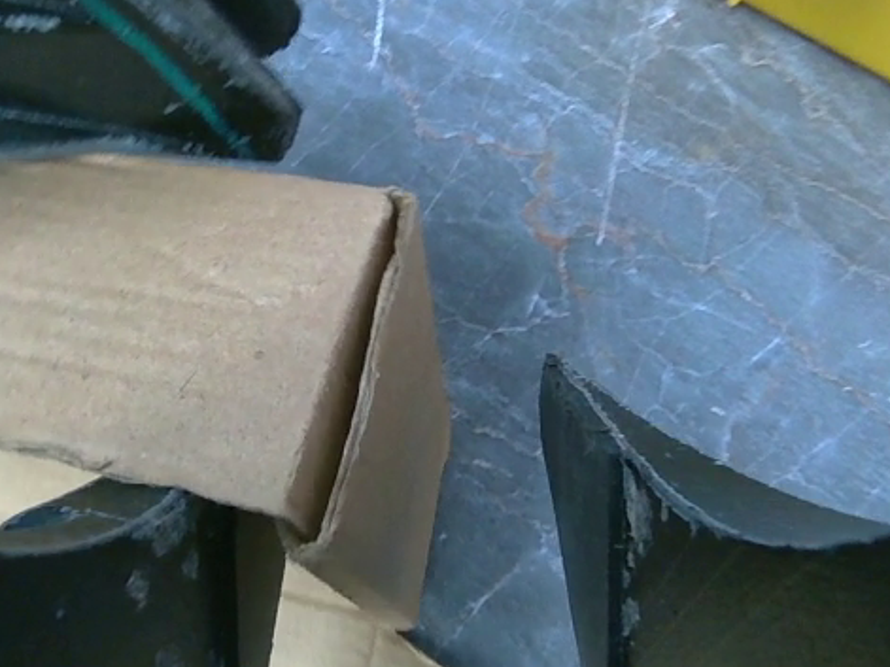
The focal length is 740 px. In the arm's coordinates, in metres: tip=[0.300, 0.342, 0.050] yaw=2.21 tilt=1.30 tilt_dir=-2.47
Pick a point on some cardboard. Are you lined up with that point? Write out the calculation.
Cardboard: at (214, 333)
Spot straight below the gripper: (420, 378)
Error right in the image ≈ -0.021 m
Error up in the image ≈ -0.010 m, after correcting for the viewing angle (in raw pixels, the point is above the landing spot)
Image right, in the arm's axes = (cos(yaw), sin(yaw)) = (cos(2.21), sin(2.21)) = (-0.597, 0.803)
Image up, in the arm's axes = (-sin(yaw), cos(yaw)) = (-0.803, -0.597)
Move = error right · image right + error up · image up = -0.021 · (-0.597, 0.803) + (-0.010) · (-0.803, -0.597) = (0.021, -0.011) m
Goal = tip + move = (0.300, 0.342) + (0.021, -0.011) = (0.321, 0.331) m
Distance to move = √(0.021² + (-0.011)²) = 0.024 m
Lined up (within 0.02 m)? 0.024 ≥ 0.02, so no
